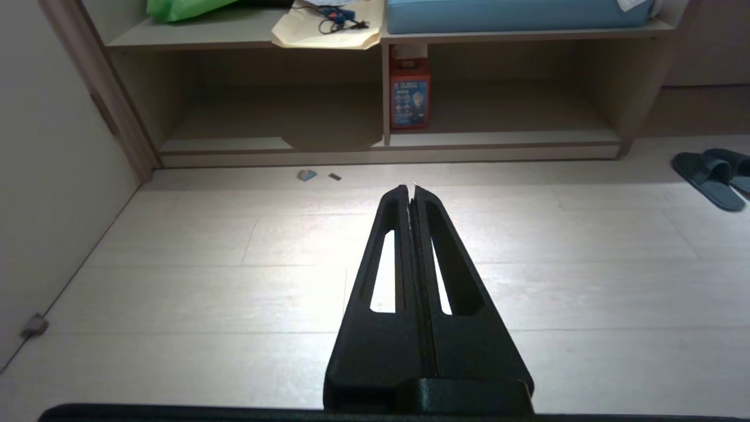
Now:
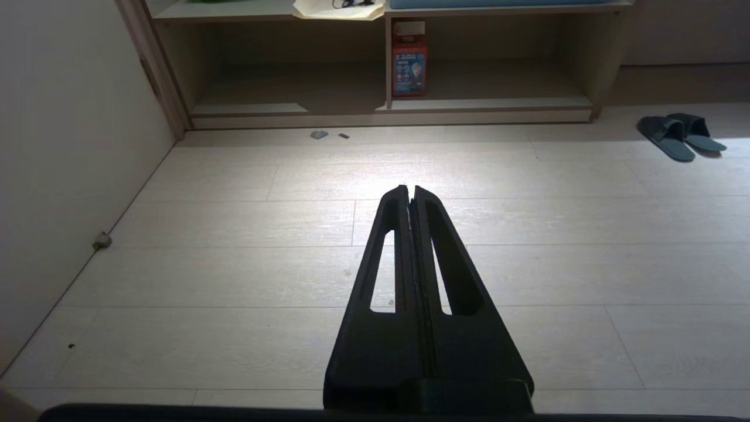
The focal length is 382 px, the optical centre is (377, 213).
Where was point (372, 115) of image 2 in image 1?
[368, 152]
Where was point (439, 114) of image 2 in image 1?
[445, 151]
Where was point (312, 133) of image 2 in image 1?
[298, 174]
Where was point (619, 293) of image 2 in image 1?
[679, 403]
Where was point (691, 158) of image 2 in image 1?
[741, 207]
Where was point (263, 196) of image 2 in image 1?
[239, 259]
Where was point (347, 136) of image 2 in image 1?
[338, 177]
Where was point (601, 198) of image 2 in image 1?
[640, 262]
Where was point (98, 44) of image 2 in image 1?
[31, 83]
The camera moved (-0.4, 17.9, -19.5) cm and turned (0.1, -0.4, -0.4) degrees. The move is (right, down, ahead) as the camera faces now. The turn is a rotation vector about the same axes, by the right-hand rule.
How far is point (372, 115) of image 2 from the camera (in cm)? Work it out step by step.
Match in image 1: (368, 152)
Lens distortion: small
Corrected for the turn = (368, 152) rotated by (-0.1, 0.4, 0.4) degrees = (371, 153)
Parallax in y = 153 - 115 = 38 px
Pixels from centre = 153 - 213 = -60 px
Depth = (focal length * move down - pixels from centre * move ahead) / parallax = (382 * 17.9 - (-60) * (-19.5)) / 38 = (6837.8 - 1170) / 38 = 5667.8 / 38 = 149.2 cm
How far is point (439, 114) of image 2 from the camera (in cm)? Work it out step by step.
Match in image 1: (445, 151)
Lens distortion: small
Corrected for the turn = (445, 151) rotated by (-0.1, 0.4, 0.4) degrees = (448, 152)
Parallax in y = 152 - 114 = 38 px
Pixels from centre = 152 - 213 = -61 px
Depth = (focal length * move down - pixels from centre * move ahead) / parallax = (382 * 17.9 - (-61) * (-19.5)) / 38 = (6837.8 - 1189.5) / 38 = 5648.3 / 38 = 148.6 cm
